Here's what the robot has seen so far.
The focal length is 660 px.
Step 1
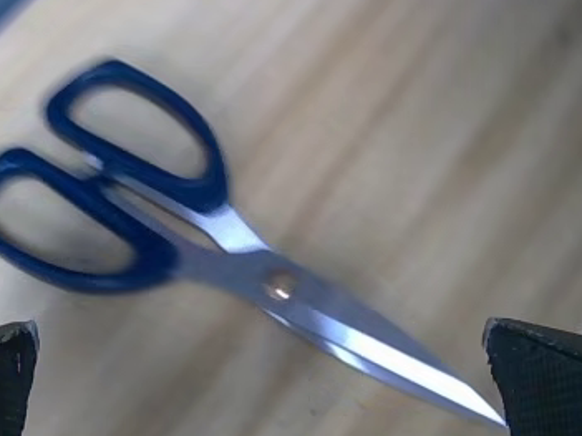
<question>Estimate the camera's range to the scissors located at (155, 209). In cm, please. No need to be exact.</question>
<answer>21 cm</answer>
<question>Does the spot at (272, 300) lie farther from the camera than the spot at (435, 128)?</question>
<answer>no</answer>
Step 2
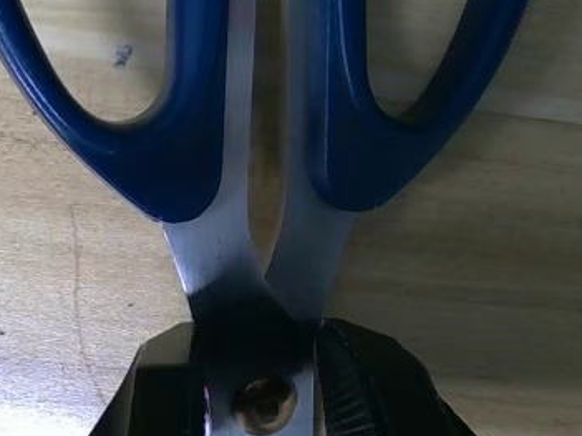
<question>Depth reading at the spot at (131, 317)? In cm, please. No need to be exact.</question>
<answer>11 cm</answer>
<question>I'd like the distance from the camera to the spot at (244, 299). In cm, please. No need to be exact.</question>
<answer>9 cm</answer>
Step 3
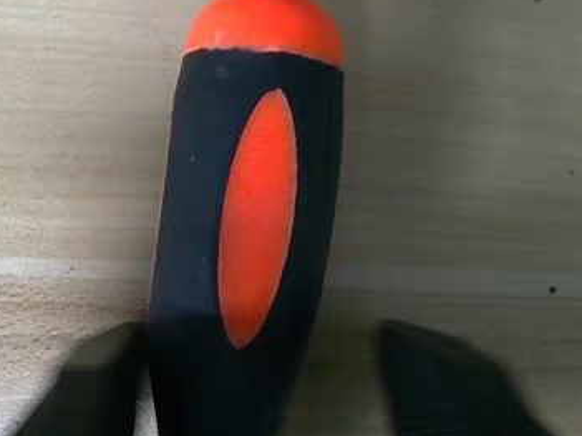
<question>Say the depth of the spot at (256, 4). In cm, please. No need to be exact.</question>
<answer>9 cm</answer>
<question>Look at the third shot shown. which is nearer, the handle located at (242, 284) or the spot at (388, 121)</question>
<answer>the handle located at (242, 284)</answer>
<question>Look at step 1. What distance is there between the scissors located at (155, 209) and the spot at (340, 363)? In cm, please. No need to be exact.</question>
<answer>8 cm</answer>
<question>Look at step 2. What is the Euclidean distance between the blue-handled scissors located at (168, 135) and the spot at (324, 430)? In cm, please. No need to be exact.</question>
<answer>5 cm</answer>
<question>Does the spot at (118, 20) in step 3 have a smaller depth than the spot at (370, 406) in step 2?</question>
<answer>no</answer>
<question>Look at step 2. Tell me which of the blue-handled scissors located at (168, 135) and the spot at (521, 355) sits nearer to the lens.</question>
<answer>the blue-handled scissors located at (168, 135)</answer>
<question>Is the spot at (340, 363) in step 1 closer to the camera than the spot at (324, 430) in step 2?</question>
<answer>no</answer>
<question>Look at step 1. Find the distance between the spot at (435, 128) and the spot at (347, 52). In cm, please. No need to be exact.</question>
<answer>4 cm</answer>
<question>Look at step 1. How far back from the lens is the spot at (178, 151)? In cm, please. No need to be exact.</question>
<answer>22 cm</answer>
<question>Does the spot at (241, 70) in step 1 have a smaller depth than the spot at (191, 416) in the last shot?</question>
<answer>no</answer>
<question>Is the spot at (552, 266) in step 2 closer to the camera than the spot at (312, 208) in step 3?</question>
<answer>no</answer>
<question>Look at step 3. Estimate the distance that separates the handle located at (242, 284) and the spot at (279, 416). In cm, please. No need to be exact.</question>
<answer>2 cm</answer>
